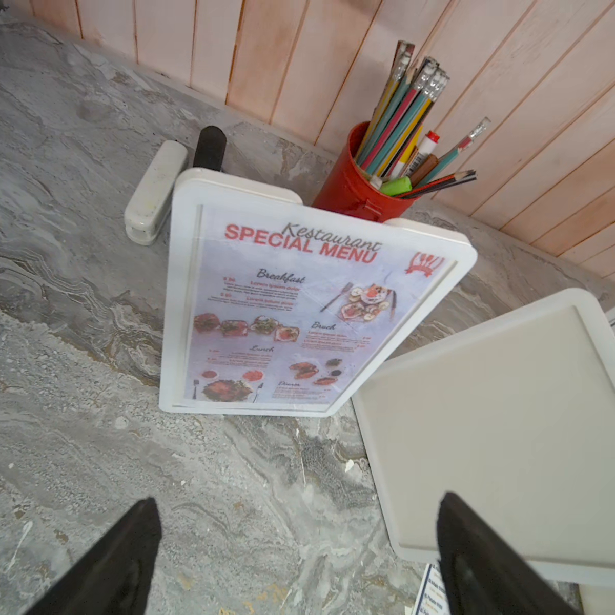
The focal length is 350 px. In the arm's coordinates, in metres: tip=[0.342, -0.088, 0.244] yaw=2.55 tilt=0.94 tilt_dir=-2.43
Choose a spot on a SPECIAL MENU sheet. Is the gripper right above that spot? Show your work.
SPECIAL MENU sheet: at (292, 319)
Where the gripper would land: (204, 489)
Error right in the image ≈ 0.029 m
Error up in the image ≈ 0.094 m
Image right, in the arm's axes = (cos(yaw), sin(yaw)) = (cos(2.55), sin(2.55)) = (-0.830, 0.558)
Image up, in the arm's axes = (-sin(yaw), cos(yaw)) = (-0.558, -0.830)
Move = error right * image right + error up * image up = 0.029 * (-0.830, 0.558) + 0.094 * (-0.558, -0.830) = (-0.077, -0.062) m
Target = tip + move = (0.342, -0.088) + (-0.077, -0.062) = (0.265, -0.150) m
Distance to move = sqrt((-0.077)^2 + (-0.062)^2) = 0.099 m
Lined up (within 0.02 m)? 0.099 >= 0.02, so no
